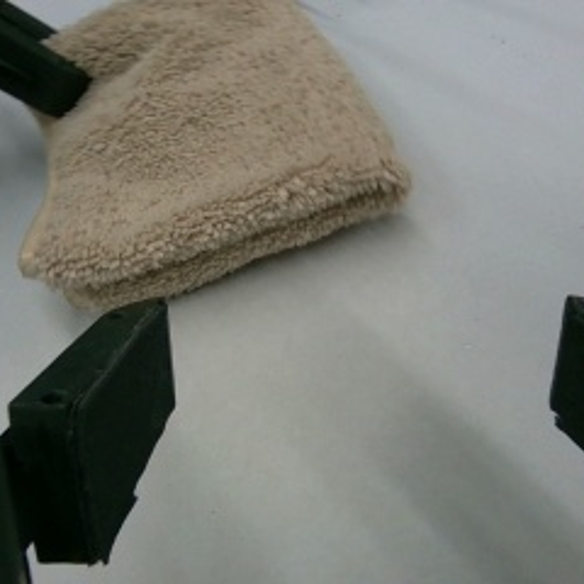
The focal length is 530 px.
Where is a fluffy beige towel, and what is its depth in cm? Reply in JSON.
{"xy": [220, 152], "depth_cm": 18.5}
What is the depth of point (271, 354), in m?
0.167
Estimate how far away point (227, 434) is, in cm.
15.4
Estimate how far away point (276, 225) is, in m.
0.174
